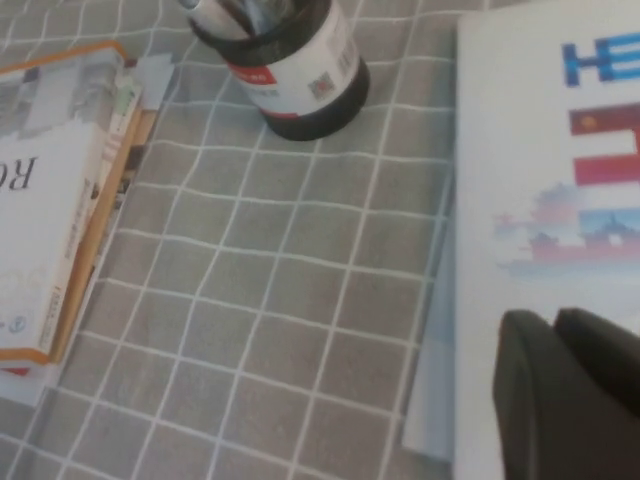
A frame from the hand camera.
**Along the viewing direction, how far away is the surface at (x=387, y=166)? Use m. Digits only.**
0.393

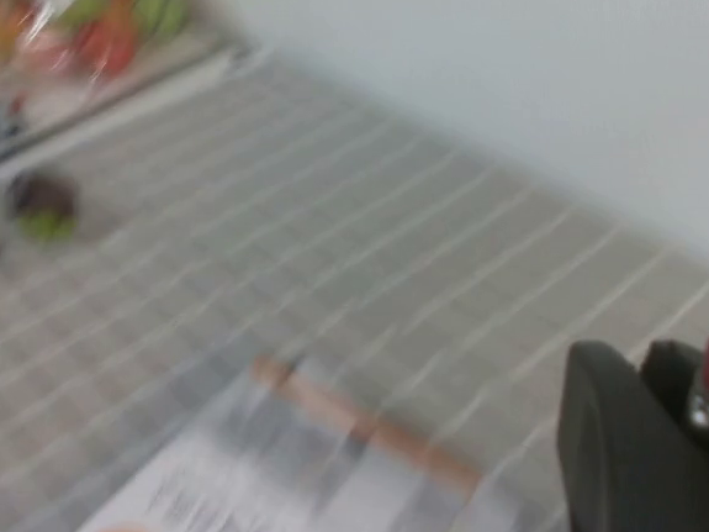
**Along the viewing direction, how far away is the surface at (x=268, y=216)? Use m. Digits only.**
0.749

